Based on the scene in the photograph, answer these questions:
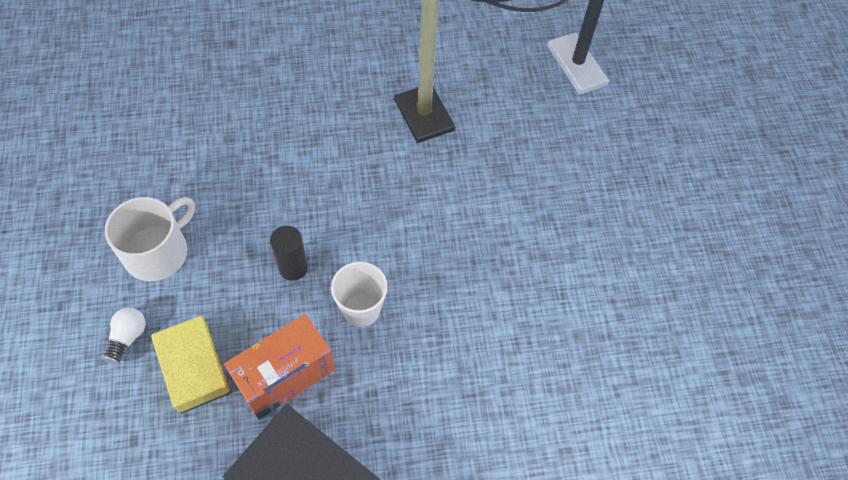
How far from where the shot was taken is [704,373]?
3.414 feet

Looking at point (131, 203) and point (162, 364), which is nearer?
point (162, 364)

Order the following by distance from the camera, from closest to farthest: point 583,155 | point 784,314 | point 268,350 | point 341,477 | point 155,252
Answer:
1. point 341,477
2. point 268,350
3. point 155,252
4. point 784,314
5. point 583,155

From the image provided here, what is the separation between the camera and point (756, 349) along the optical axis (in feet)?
3.476

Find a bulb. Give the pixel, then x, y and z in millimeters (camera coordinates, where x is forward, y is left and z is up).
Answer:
[123,333], at (1004, 391, -122)

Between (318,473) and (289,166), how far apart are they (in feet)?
1.584

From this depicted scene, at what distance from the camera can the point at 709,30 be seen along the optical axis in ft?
4.395

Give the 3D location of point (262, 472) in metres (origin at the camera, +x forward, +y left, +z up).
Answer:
(0.897, 0.188, -0.271)

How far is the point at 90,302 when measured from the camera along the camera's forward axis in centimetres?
106.1

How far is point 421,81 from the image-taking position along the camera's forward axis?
1146mm

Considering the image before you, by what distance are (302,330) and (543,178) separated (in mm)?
449

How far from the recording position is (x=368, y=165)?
46.60 inches

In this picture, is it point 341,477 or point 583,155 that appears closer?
point 341,477

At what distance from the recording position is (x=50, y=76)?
124.6 cm

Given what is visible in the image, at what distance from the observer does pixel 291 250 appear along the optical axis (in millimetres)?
1014

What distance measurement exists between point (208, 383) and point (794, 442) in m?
0.759

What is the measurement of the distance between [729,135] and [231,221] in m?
0.790

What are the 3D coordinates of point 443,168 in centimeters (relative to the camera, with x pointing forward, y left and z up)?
(118.5, -3.0, 11.0)

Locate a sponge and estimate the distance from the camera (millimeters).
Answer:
(190, 364), 988 millimeters
